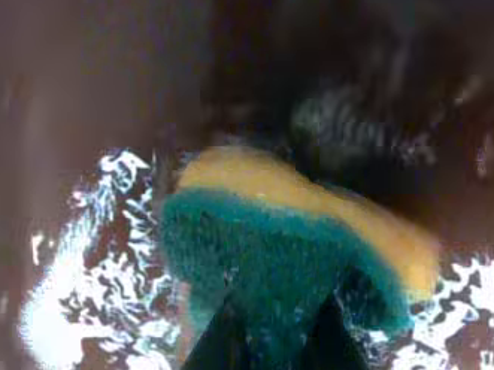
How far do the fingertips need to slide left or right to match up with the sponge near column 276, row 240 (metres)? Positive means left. -0.001
